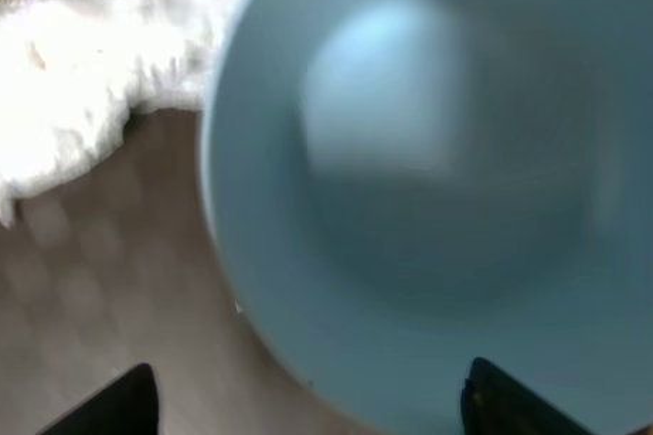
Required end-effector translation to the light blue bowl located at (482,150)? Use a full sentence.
For the tool tip to get to the light blue bowl, move it 54mm to the right, 37mm up and 64mm forward.

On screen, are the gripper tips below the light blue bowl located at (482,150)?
Yes.

